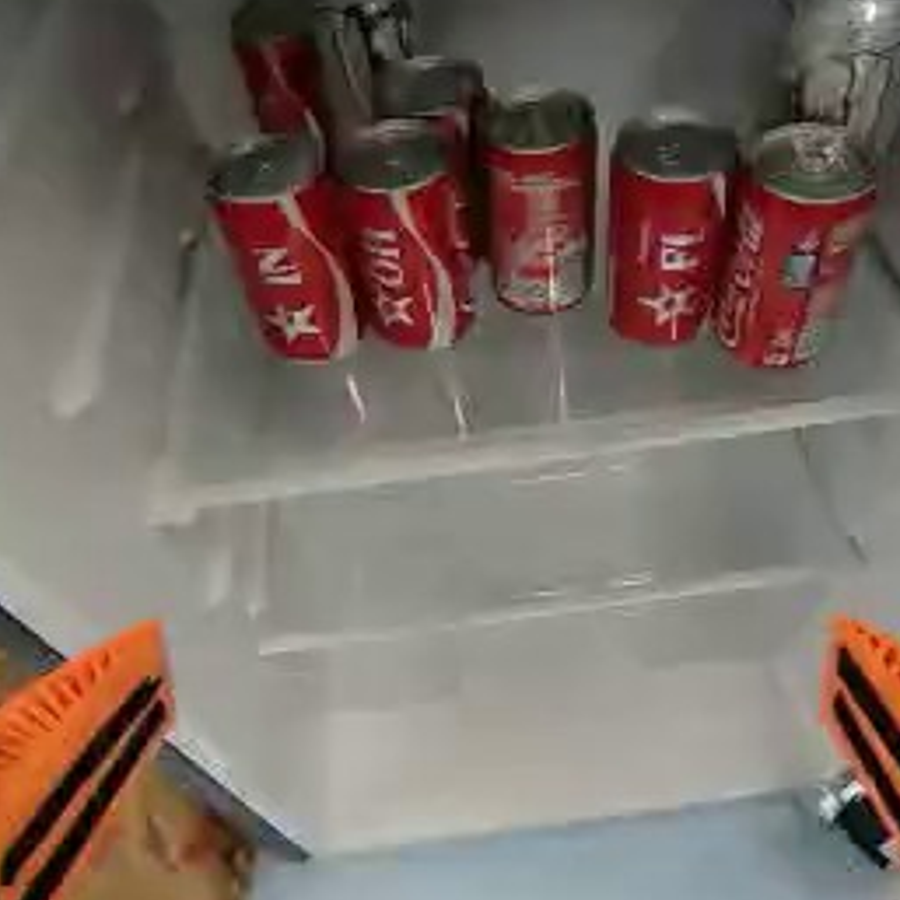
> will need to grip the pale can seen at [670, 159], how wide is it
About 5.0 cm
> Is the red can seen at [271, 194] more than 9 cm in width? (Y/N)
N
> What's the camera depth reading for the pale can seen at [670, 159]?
About 35.9 cm
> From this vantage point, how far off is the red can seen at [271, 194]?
About 36.2 cm
